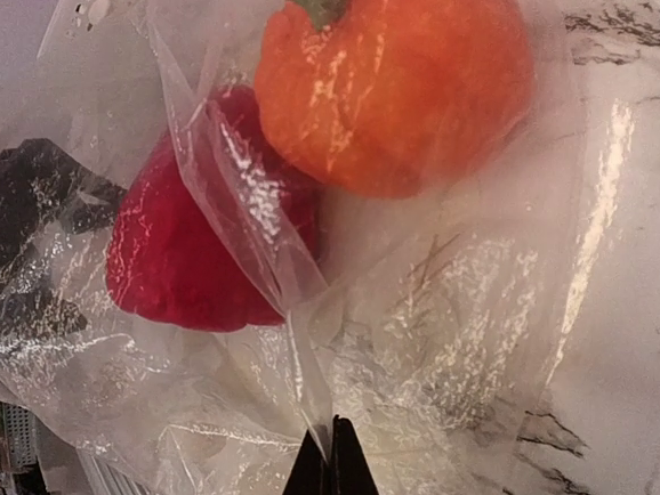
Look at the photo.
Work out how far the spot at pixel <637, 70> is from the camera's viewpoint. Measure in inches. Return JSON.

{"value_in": 3.1}

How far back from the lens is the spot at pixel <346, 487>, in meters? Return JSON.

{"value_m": 0.066}

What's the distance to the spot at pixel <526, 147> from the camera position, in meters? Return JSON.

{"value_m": 0.102}

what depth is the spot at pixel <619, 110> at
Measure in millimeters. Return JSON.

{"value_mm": 83}

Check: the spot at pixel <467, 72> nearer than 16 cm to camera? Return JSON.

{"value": true}

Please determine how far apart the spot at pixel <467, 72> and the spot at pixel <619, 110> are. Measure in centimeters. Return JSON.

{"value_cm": 4.7}

